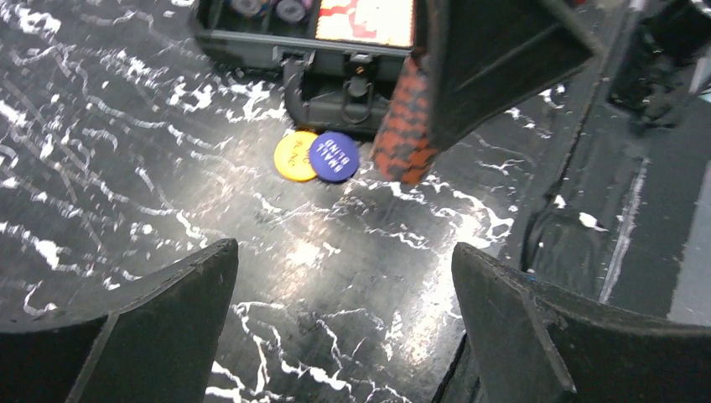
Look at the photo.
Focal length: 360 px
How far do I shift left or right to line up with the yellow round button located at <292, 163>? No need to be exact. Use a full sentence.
The sideways correction needed to align the end effector with the yellow round button located at <292, 163> is 2 in to the left.

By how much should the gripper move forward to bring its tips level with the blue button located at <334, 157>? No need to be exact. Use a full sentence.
Depth-wise, along the approach, the blue button located at <334, 157> lies in front of the fingers by 7 in.

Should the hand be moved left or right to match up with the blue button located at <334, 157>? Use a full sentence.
In the photo, the blue button located at <334, 157> is found to the left of the gripper.

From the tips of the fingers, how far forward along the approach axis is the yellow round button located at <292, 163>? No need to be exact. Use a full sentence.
Moving straight along its axis, the tool tip reaches the level of the yellow round button located at <292, 163> after 6 in.

